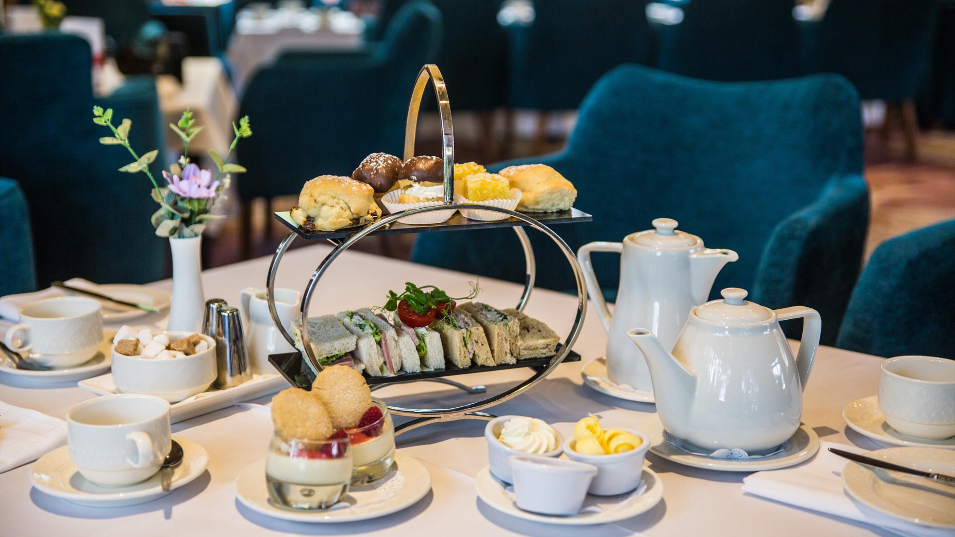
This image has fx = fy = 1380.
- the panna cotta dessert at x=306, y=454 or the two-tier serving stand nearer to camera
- That's the panna cotta dessert.
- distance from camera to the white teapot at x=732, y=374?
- About 1.19 meters from the camera.
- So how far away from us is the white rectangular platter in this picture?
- Its depth is about 1.33 meters.
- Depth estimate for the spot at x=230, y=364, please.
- It's roughly 1.38 meters from the lens.
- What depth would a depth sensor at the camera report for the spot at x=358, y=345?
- Close to 1.30 meters.
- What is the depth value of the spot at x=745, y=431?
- Its depth is about 1.21 meters.
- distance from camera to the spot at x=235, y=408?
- 1.37 meters from the camera.
